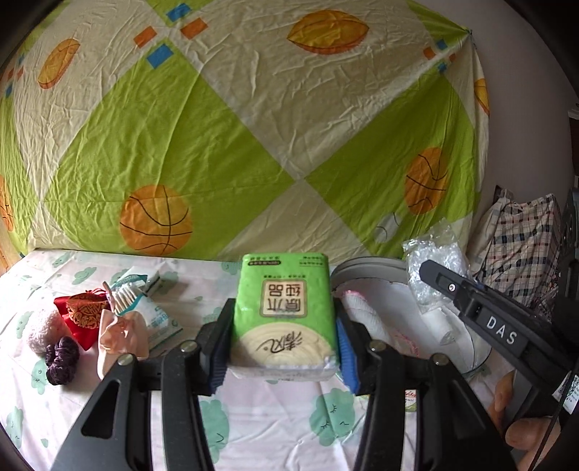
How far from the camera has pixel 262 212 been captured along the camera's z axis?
38.2cm

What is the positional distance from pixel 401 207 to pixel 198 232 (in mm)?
409

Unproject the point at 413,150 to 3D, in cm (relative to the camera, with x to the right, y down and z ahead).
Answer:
(27.4, -20.3, 37.3)

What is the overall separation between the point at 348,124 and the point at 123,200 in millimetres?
406

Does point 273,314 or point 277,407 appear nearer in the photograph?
point 273,314

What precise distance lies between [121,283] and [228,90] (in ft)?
1.038

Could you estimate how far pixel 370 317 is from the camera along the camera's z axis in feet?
0.759

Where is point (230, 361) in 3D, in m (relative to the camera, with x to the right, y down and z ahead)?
(-0.023, 0.050, 0.086)

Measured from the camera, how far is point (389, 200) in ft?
1.358

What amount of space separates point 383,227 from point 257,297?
1.334ft

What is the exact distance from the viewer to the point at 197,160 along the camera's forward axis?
305 mm

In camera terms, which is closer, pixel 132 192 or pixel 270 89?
pixel 270 89

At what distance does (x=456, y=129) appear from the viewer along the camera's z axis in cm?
34.6

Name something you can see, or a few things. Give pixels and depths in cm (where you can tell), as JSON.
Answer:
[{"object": "green tissue pack", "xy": [284, 312], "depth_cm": 9.9}, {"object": "red pouch", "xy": [81, 313]}, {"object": "counter", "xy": [260, 409], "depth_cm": 16.9}, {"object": "green-and-cream sheet", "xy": [253, 120], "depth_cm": 29.3}, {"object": "peach cloth", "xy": [121, 339], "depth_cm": 17.4}, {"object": "wipes packet", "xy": [161, 322], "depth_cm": 22.6}]

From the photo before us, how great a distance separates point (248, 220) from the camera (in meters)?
0.386

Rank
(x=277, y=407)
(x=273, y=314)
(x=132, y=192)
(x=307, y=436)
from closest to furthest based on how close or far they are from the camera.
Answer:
(x=273, y=314)
(x=307, y=436)
(x=277, y=407)
(x=132, y=192)

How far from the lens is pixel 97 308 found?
0.198m

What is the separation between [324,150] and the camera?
33.7 centimetres
